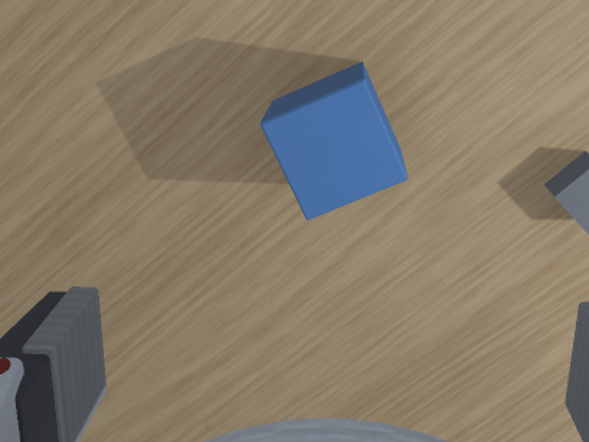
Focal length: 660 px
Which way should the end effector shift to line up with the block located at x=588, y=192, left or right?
right

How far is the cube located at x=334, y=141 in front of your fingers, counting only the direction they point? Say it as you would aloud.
one hundred sixty millimetres

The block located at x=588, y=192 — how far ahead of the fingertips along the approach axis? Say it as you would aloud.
one hundred ninety millimetres

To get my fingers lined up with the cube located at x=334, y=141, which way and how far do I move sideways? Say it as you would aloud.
left four millimetres

